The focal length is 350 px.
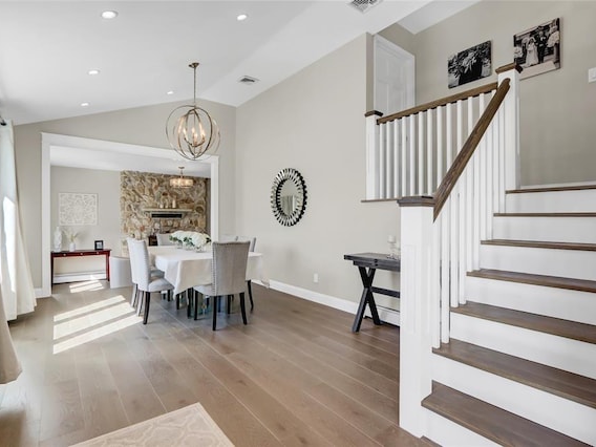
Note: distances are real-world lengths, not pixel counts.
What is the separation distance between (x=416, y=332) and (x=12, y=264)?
4.31m

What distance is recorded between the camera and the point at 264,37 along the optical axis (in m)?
4.14

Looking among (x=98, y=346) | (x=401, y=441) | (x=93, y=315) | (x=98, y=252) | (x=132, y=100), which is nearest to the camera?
(x=401, y=441)

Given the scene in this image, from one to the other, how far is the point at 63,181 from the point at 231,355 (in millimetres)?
7453

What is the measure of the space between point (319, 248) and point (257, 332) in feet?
5.33

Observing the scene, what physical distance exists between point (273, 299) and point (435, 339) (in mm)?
3283

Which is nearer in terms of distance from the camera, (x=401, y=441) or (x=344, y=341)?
(x=401, y=441)

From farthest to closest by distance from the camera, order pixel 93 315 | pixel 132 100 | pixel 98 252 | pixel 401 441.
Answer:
1. pixel 98 252
2. pixel 132 100
3. pixel 93 315
4. pixel 401 441

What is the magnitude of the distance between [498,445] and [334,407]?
914 millimetres

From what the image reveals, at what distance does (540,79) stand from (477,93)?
1.46 metres

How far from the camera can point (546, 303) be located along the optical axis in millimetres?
1905

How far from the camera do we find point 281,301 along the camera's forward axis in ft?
15.9

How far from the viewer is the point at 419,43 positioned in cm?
504

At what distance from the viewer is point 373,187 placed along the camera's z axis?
398cm

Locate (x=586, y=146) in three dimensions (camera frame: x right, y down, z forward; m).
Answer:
(2.96, -0.79, 3.45)

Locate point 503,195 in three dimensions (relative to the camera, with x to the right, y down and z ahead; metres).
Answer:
(1.69, -0.23, 2.79)

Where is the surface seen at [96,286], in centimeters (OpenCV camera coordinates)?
(-352, 111, 623)

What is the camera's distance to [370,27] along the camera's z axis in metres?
4.09

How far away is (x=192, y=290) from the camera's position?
438 cm

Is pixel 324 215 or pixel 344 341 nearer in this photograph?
pixel 344 341

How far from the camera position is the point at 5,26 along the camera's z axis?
8.13 feet

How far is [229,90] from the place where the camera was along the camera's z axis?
6065 mm

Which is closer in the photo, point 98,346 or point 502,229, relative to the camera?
point 502,229
